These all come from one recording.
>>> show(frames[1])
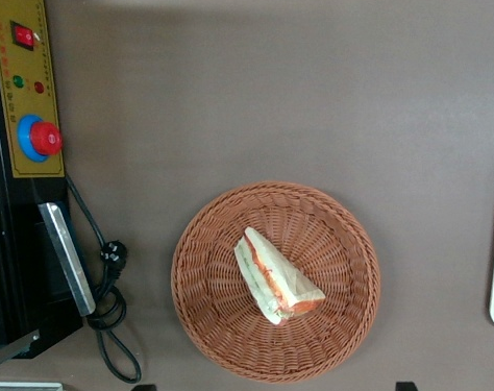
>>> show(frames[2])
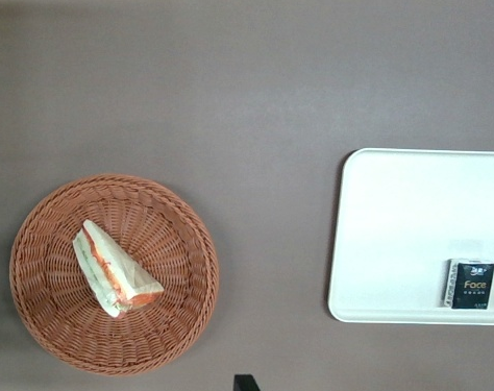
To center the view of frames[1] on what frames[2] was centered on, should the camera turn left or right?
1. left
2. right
2
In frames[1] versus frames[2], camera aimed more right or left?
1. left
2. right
1
